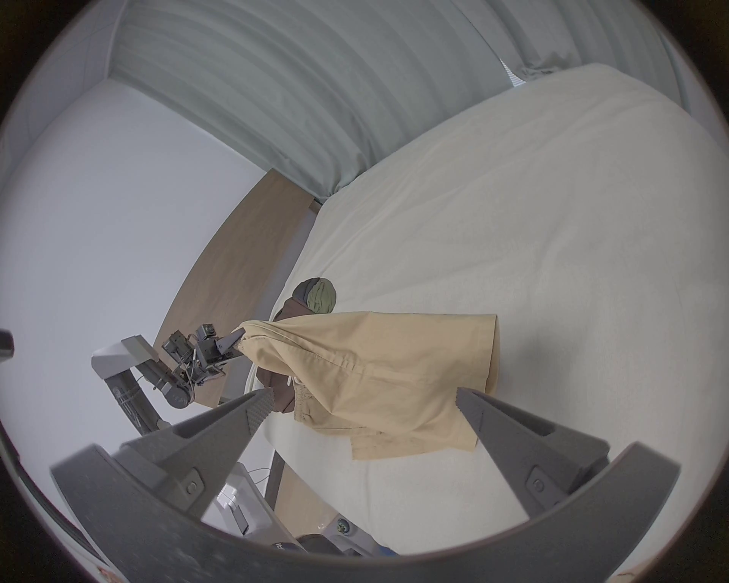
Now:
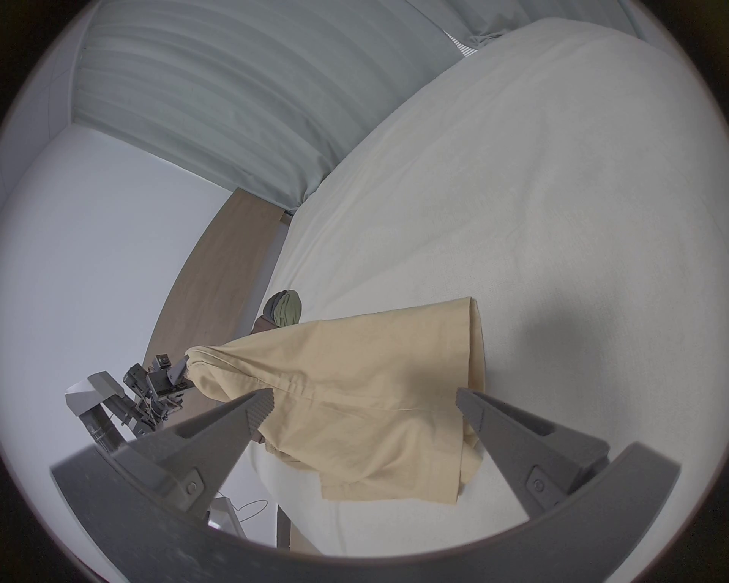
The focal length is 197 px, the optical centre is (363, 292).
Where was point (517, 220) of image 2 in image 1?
[535, 267]
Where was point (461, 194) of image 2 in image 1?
[498, 234]
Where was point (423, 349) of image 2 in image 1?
[459, 345]
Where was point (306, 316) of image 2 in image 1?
[344, 305]
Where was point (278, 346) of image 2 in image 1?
[334, 329]
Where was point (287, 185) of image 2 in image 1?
[322, 174]
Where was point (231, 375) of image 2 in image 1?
[295, 350]
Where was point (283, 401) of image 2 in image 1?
[336, 374]
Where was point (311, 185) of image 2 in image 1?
[345, 178]
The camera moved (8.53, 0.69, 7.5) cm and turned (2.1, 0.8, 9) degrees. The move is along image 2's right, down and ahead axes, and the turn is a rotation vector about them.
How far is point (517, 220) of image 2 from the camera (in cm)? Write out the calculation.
Same point in image 1: (535, 267)
Lens distortion: too large to triangulate
Estimated depth ≈ 16.5 cm
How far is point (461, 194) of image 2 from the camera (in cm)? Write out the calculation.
Same point in image 1: (498, 234)
Lens distortion: too large to triangulate
Estimated depth ≈ 24.1 cm
